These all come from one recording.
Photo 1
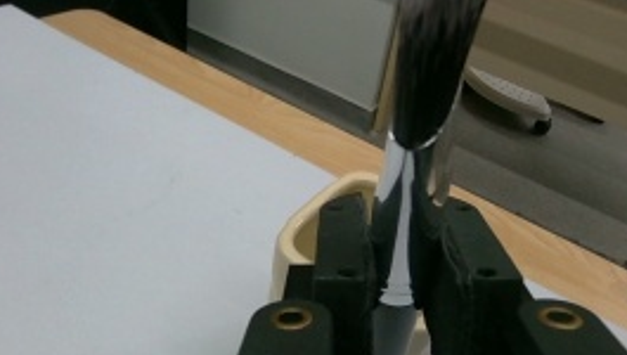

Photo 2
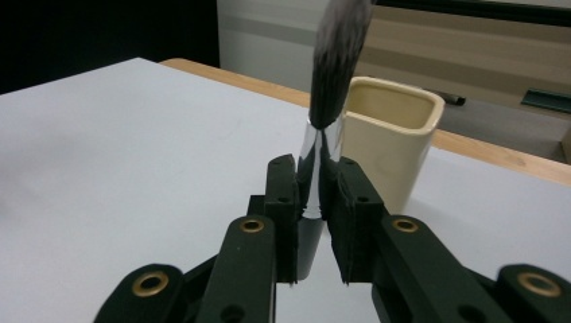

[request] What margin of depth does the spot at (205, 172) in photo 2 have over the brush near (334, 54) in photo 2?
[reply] about 24.9 cm
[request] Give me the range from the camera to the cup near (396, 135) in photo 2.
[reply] about 19.0 cm
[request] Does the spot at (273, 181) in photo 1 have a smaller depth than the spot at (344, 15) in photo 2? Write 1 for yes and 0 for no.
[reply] 0
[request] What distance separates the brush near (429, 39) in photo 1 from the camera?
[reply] about 7.0 cm
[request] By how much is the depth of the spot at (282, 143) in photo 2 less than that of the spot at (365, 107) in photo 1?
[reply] 128.0 cm
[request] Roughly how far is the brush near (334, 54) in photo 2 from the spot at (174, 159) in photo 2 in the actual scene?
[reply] about 30.1 cm
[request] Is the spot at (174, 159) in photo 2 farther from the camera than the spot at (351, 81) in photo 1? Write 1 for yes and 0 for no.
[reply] 0
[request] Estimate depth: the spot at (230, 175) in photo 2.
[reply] about 31.3 cm
